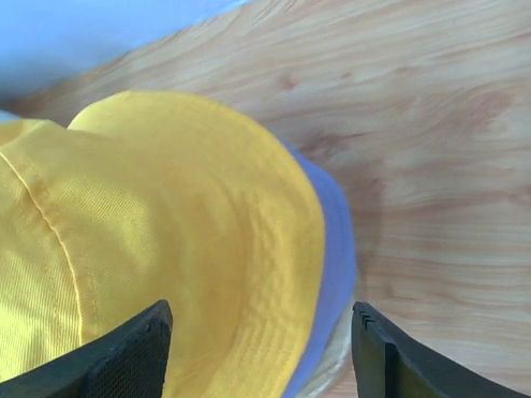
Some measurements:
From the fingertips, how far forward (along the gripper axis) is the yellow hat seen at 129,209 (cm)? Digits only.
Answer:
4.6
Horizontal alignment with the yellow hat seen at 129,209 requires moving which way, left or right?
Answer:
left
